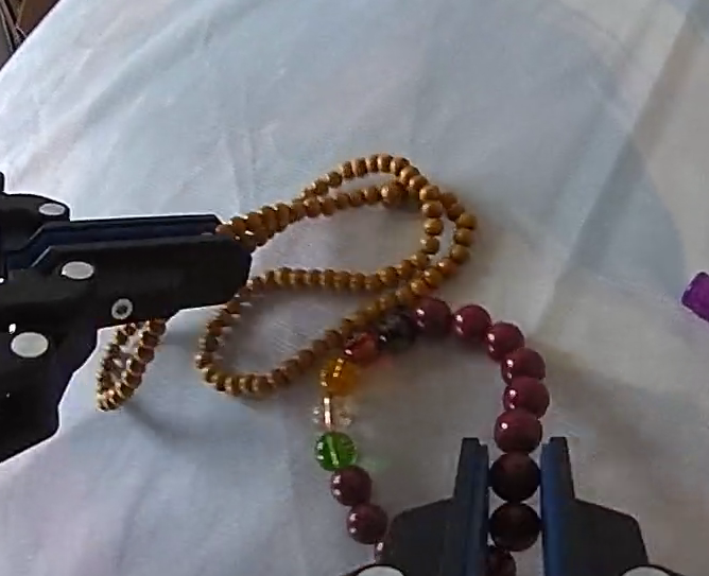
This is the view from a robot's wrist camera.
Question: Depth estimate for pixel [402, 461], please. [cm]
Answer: 15.3 cm

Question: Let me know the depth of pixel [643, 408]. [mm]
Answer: 137 mm

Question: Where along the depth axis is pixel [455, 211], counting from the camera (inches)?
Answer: 6.9 in

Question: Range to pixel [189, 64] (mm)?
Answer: 255 mm

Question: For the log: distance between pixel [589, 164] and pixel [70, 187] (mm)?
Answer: 199 mm

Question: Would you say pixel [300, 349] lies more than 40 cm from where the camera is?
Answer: no

